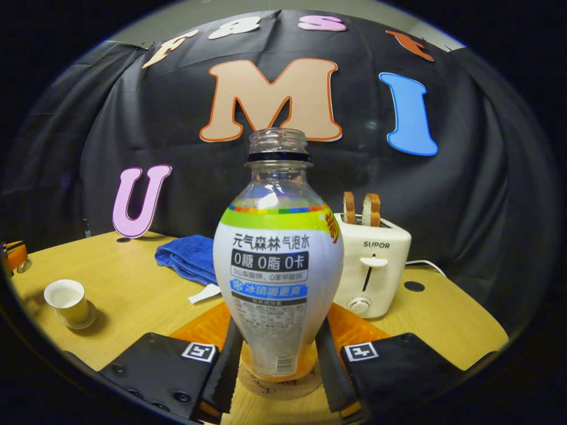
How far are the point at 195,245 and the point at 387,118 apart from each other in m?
0.351

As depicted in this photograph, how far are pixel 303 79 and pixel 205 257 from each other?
1.066 ft

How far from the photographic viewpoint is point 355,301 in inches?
4.84

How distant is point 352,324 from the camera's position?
0.086 m

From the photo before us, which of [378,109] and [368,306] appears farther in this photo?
[378,109]

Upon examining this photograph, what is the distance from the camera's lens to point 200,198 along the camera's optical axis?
0.300 metres

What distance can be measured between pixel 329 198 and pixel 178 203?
264 millimetres

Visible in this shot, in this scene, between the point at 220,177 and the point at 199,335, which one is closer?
the point at 199,335

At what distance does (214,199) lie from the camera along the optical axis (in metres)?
0.295

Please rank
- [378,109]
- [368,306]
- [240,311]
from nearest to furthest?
[240,311] → [368,306] → [378,109]

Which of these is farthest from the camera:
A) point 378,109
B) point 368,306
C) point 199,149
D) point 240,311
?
point 199,149

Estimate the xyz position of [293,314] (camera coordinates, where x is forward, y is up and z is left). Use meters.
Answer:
(0.067, -0.047, -0.004)

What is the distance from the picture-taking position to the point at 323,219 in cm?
7.6

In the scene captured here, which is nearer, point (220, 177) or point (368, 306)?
point (368, 306)

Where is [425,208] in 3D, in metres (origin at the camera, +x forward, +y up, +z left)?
(0.214, 0.008, -0.201)

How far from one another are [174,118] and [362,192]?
1.192 ft

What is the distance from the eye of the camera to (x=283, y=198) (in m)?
0.077

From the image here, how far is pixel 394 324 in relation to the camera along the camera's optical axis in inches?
4.60

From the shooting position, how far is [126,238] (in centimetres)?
28.0

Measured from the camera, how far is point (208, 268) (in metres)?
0.196

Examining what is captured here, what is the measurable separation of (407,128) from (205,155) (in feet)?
1.042

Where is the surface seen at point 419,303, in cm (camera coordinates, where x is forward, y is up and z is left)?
(14.1, -10.8, -14.6)

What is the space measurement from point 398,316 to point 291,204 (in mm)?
162
